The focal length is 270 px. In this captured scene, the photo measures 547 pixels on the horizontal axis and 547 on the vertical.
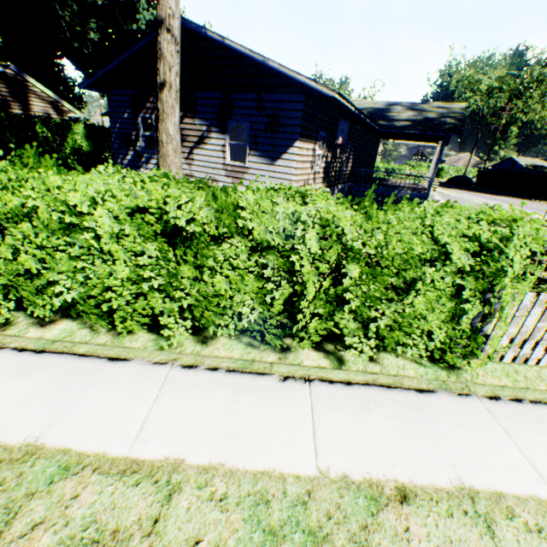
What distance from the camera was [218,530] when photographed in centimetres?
208

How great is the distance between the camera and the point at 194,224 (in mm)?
3391

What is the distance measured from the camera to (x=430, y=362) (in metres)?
4.25

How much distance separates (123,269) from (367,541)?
368 centimetres

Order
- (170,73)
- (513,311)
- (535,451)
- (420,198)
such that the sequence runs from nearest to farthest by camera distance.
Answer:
(535,451), (513,311), (170,73), (420,198)

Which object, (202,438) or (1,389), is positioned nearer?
(202,438)

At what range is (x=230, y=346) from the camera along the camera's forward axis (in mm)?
4129

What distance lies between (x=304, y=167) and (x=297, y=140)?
1301mm

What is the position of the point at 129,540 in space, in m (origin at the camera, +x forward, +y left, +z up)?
(1.98, 1.04, -1.94)

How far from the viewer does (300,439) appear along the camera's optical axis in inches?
111

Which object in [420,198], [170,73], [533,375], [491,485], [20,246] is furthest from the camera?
[420,198]

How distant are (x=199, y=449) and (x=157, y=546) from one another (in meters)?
0.72

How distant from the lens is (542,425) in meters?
3.28

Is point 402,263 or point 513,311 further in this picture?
point 513,311

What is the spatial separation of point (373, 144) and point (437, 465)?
82.7 feet

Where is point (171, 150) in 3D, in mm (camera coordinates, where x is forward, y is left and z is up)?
(8180, 3055, 3668)

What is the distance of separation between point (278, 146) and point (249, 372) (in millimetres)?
8963

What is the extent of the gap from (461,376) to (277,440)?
9.90 ft

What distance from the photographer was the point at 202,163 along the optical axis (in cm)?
1195

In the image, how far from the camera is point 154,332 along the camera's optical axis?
14.0 feet

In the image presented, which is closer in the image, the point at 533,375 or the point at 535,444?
the point at 535,444

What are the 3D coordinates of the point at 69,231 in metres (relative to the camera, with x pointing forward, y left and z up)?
(3.42, 2.55, 0.53)

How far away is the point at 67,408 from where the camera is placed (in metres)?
2.86
